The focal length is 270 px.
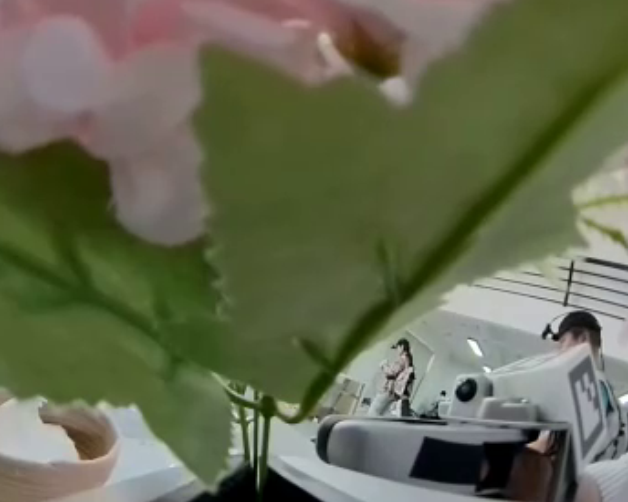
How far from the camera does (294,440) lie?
0.788 metres

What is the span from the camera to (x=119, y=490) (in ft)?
0.736

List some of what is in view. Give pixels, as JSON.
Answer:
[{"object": "flowers", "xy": [214, 94]}, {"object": "thin stems", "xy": [260, 468]}]

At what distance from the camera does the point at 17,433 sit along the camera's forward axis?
145 mm

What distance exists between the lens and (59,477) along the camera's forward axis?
0.133 m
